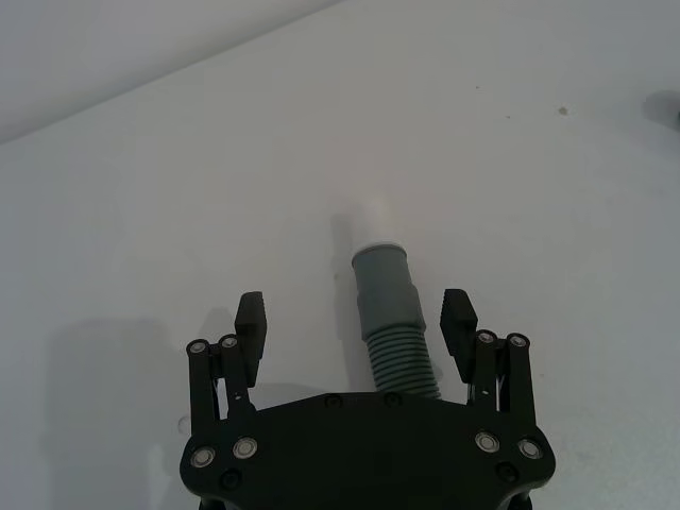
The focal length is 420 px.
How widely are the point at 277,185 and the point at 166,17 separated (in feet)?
0.52

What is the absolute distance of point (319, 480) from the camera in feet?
0.29

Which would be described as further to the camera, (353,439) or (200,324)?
(200,324)

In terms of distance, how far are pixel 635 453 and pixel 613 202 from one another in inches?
4.88

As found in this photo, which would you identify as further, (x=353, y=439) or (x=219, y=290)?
(x=219, y=290)

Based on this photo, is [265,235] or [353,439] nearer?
[353,439]

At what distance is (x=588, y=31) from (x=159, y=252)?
0.31m

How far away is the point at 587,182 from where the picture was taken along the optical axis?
229 mm

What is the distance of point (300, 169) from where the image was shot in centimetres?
25.8

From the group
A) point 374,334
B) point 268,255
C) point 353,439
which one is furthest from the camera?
point 268,255

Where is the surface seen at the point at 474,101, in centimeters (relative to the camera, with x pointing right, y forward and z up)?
(8.6, 26.3, 9.8)

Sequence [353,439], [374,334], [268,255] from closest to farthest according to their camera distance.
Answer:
[353,439] → [374,334] → [268,255]

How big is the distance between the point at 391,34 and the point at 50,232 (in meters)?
0.27

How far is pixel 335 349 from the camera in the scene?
0.21 m

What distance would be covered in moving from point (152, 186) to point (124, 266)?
0.06 meters

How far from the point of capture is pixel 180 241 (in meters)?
0.24

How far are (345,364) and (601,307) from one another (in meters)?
0.12

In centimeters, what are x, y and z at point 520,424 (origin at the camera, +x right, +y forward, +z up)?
(4.5, 10.3, -4.2)

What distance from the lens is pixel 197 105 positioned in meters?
0.29

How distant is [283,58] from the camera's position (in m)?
0.30

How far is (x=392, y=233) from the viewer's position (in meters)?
0.23

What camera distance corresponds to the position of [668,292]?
0.20 m

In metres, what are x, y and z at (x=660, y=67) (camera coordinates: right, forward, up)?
(0.202, 0.260, 0.119)
